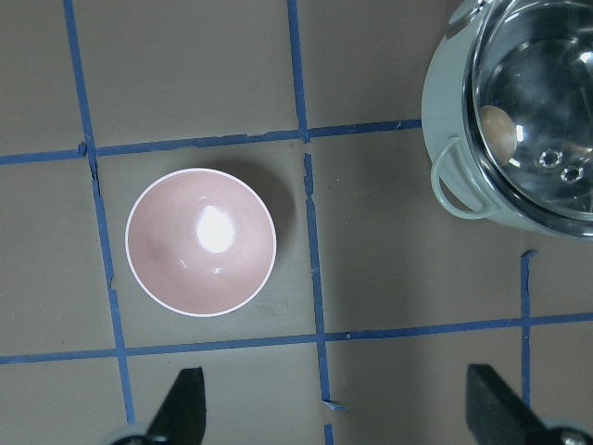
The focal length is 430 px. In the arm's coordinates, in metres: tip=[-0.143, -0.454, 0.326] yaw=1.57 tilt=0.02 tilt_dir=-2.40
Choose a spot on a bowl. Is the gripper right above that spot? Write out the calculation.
Bowl: at (200, 234)
Where the gripper would land: (315, 244)
Error right in the picture ~ -0.129 m
Error up in the picture ~ 0.016 m
Picture right, in the arm's axes = (cos(yaw), sin(yaw)) = (cos(1.57), sin(1.57)) = (0.001, 1.000)
Picture up, in the arm's axes = (-sin(yaw), cos(yaw)) = (-1.000, 0.001)
Move = error right * picture right + error up * picture up = -0.129 * (0.001, 1.000) + 0.016 * (-1.000, 0.001) = (-0.016, -0.129) m
Target = tip + move = (-0.143, -0.454) + (-0.016, -0.129) = (-0.159, -0.583) m
Length of the move = sqrt((-0.016)**2 + (-0.129)**2) = 0.130 m
Lined up (within 0.02 m)? 0.130 >= 0.02, so no
